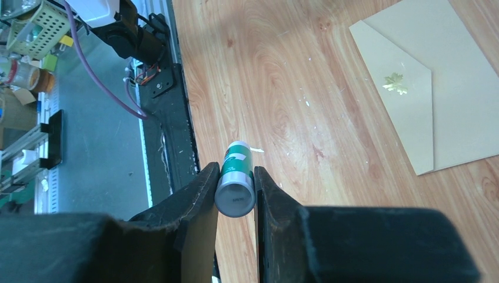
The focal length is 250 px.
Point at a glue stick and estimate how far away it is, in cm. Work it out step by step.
Pixel: (234, 194)
Edge pixels: (219, 179), (252, 179)
Size in the image = 252 - 219 = 33 px
Actual size ~ 1.6 cm
Distance = focal length * actual size / size in the image = 250 * 1.6 / 33 = 12.1 cm
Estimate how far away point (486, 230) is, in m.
0.25
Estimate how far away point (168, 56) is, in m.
0.53
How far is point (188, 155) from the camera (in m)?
0.47
